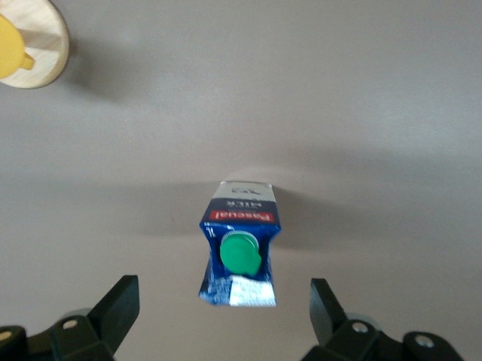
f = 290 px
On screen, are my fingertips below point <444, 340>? No.
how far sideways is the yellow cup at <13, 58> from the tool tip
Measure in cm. Left 21.8 centimetres.
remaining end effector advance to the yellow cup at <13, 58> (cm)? About 13.9 centimetres.
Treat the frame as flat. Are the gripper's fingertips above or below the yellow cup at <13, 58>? Below.
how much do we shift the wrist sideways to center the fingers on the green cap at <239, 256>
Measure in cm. Right 0.7 centimetres.
